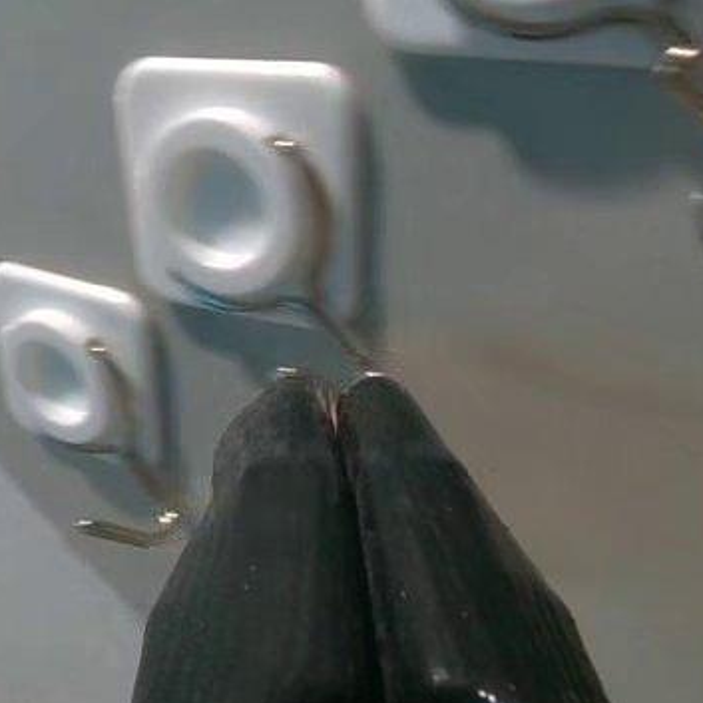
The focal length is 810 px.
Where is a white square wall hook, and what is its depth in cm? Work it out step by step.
Position in the image: (226, 220)
Endpoints: (238, 60), (238, 301)
Span in pixels = 301 − 60 = 241 px
True span ≈ 3.8 cm
Distance = focal length × true span / span in pixels = 810 × 3.8 / 241 = 12.8 cm
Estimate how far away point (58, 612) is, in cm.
22.8
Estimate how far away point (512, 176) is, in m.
0.110
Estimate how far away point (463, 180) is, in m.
0.114
